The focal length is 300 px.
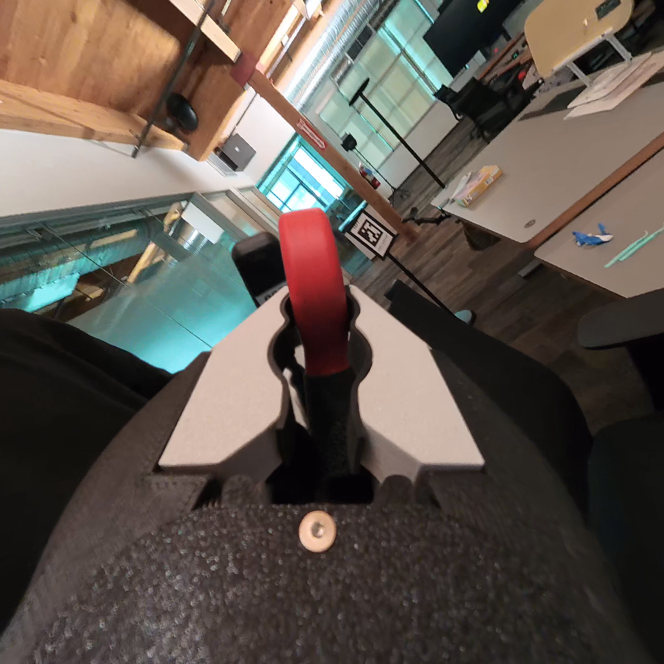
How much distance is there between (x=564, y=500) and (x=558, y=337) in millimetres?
1872

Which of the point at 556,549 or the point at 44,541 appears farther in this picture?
the point at 44,541

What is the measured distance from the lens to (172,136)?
3.57m

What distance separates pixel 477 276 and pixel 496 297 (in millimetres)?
404

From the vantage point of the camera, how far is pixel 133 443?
6.7cm

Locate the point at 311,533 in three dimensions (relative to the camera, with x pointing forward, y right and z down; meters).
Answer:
(0.052, -0.004, 0.034)

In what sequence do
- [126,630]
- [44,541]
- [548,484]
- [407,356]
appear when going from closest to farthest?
[126,630]
[548,484]
[407,356]
[44,541]

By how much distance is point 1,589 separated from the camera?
0.19m

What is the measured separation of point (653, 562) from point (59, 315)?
4.15m

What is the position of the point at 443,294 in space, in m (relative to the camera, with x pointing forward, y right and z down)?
(2.743, 0.989, -0.340)

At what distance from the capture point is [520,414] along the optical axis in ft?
1.87

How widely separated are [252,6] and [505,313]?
4.18 meters

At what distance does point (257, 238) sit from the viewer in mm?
261

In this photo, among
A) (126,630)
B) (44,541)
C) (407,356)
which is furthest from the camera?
(44,541)

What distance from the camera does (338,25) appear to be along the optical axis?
4573 millimetres

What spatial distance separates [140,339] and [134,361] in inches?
56.09

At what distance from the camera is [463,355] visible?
0.58m

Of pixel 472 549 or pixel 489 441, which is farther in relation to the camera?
pixel 489 441

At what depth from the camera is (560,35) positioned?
1.11m

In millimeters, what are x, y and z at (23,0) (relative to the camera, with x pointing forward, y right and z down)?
(1725, -1881, -2023)

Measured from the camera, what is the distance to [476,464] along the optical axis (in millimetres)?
65

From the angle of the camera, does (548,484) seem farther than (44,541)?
No

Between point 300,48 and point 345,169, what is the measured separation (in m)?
2.75
